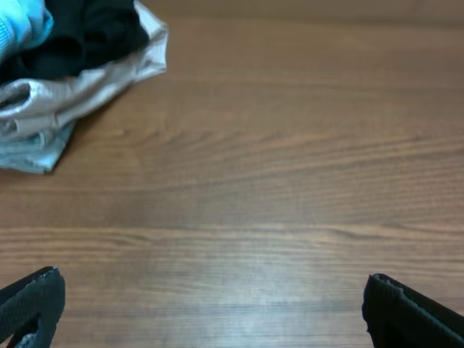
[INFO] fingertips → the black garment at <98, 34> (metres): 0.28
